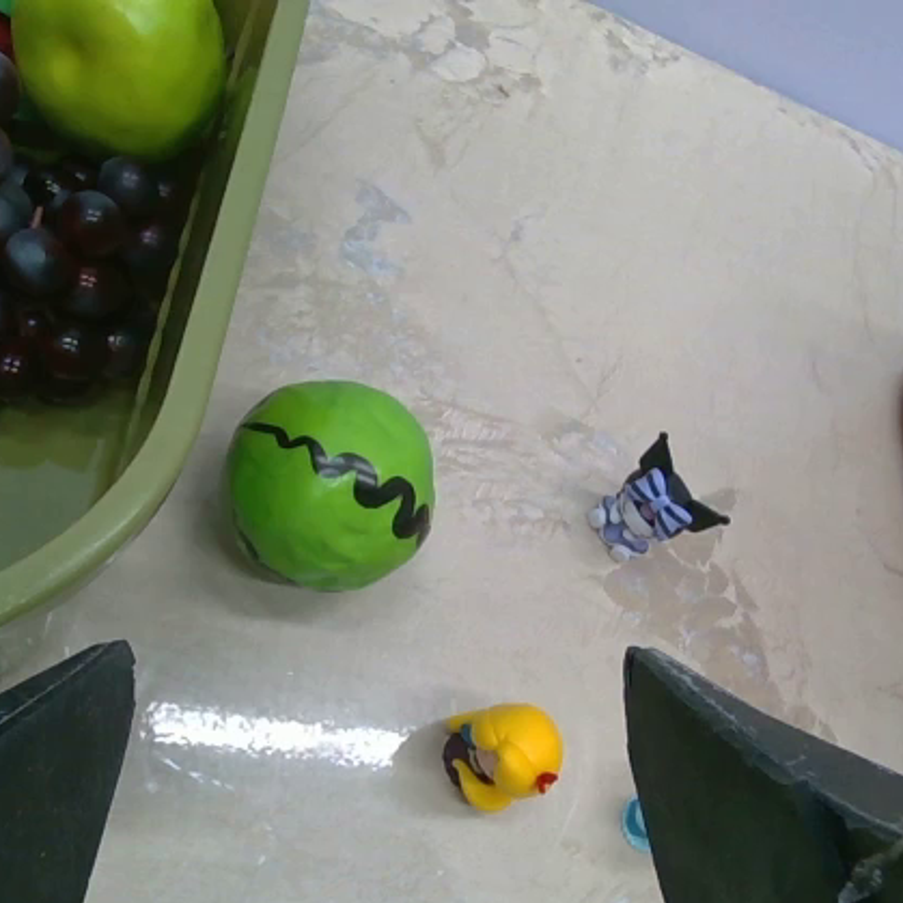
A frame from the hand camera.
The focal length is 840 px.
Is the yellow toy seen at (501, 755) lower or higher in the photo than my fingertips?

lower

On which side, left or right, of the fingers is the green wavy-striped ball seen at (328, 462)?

left

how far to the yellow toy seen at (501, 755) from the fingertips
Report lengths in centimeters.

17.2 cm

